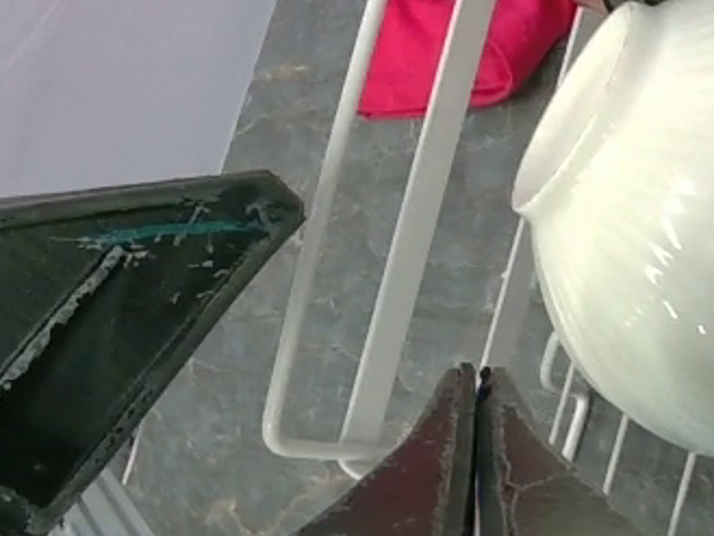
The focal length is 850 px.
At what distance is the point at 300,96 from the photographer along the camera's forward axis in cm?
54.8

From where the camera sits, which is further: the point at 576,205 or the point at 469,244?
the point at 469,244

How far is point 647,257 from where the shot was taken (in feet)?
0.521

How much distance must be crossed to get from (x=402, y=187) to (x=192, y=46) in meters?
0.285

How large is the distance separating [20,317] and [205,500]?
0.395 metres

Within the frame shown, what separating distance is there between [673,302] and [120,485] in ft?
1.829

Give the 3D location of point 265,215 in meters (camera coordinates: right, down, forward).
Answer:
(-0.018, -0.011, 0.181)

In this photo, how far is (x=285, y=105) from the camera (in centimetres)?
56.3

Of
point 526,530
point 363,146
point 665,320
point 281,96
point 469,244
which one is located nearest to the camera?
point 526,530

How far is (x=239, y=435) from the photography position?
526 millimetres

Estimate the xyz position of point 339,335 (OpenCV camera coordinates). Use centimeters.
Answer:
(-0.8, 3.7, 46.4)

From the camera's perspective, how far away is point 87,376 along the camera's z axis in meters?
0.176

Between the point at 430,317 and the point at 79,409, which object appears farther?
the point at 430,317

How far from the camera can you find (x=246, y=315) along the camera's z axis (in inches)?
21.51

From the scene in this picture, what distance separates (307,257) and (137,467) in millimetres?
438

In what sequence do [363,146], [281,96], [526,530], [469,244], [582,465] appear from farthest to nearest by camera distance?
[281,96]
[363,146]
[469,244]
[582,465]
[526,530]

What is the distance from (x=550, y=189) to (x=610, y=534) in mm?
112

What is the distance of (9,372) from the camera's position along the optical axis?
172 millimetres

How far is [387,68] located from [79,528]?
1.440 ft

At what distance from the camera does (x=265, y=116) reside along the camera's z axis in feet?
1.901

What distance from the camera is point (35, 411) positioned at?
6.81 inches

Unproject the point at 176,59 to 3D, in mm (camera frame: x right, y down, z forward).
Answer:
(-130, -153, 657)

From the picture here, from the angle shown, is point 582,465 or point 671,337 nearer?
point 582,465
